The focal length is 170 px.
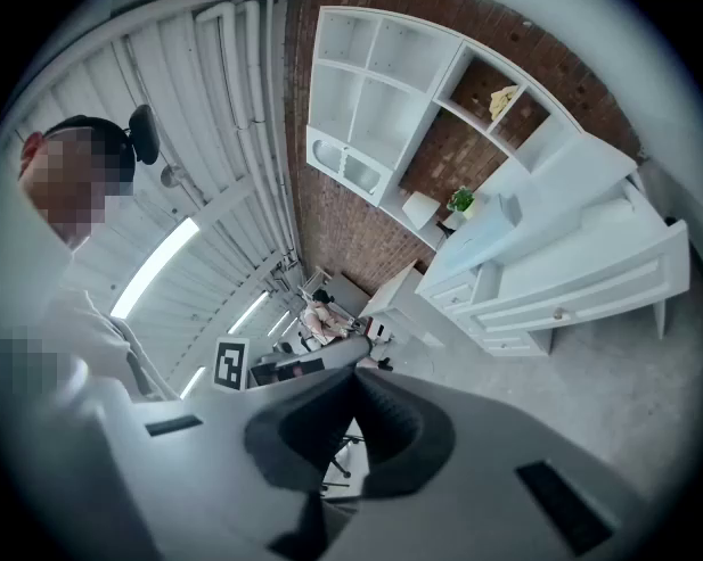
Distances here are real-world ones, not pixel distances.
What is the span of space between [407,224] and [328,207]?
3.923ft

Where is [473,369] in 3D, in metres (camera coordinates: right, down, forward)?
(0.884, 0.643, 1.005)

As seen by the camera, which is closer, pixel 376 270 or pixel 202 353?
pixel 376 270

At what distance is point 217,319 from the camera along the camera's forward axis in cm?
290.3

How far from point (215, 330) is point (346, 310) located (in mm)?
2820

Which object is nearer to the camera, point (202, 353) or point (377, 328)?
point (377, 328)

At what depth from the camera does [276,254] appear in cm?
357.1

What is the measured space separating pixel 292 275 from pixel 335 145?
12.376 ft

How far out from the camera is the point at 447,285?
74.2 centimetres

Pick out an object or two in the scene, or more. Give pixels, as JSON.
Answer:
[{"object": "dresser", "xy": [575, 283]}]

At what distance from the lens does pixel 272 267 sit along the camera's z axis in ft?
11.631

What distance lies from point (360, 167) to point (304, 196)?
4.518 feet

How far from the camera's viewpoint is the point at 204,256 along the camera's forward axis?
1.956m

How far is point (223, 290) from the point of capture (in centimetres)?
278.4

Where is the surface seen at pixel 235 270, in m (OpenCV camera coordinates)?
(-2.086, -0.194, 2.769)

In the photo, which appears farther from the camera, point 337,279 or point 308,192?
point 337,279

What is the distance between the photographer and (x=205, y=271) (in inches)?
83.37

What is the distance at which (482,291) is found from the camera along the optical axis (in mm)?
518
